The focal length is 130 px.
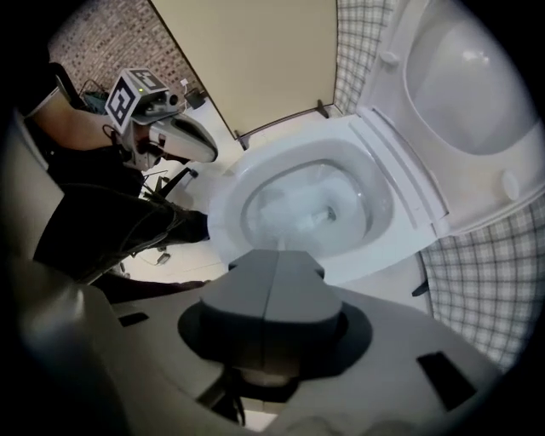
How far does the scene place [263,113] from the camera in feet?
2.580

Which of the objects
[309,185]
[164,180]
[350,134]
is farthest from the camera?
[164,180]

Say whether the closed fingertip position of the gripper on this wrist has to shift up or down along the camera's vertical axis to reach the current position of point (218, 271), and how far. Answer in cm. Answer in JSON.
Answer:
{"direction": "down", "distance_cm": 27.1}

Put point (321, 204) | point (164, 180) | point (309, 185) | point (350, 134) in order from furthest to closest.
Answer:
point (164, 180) > point (321, 204) > point (309, 185) > point (350, 134)

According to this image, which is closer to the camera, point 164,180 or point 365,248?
point 365,248

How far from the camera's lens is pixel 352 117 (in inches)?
10.66

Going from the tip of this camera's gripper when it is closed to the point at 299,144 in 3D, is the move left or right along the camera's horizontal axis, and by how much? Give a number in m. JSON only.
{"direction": "right", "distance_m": 0.071}

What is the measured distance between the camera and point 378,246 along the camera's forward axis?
19.1 cm

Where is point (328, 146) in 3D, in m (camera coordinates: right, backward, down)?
(0.144, -0.295, -0.181)

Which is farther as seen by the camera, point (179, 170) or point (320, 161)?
point (179, 170)

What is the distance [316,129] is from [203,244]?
83.6cm

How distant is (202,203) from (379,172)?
0.971m

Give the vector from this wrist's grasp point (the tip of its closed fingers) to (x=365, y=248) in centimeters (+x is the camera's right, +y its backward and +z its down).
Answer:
(17.2, -9.0, 0.3)

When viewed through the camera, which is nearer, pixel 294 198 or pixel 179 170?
pixel 294 198

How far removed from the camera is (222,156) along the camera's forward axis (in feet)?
3.037

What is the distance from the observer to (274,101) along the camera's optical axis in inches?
28.53

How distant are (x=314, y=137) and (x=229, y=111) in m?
0.757

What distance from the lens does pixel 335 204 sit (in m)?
0.444

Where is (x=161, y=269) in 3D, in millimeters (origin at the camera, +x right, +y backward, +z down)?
(-886, -791, 423)

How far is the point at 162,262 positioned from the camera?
77.8 centimetres

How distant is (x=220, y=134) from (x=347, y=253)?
1.296 meters

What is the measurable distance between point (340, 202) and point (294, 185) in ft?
0.558

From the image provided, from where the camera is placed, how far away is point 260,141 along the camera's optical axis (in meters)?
0.881

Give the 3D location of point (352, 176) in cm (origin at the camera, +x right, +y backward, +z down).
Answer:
(24.3, -34.3, -12.1)

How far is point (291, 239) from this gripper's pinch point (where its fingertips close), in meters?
0.352

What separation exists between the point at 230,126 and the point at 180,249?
95.4 cm

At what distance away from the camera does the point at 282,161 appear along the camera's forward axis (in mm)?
312
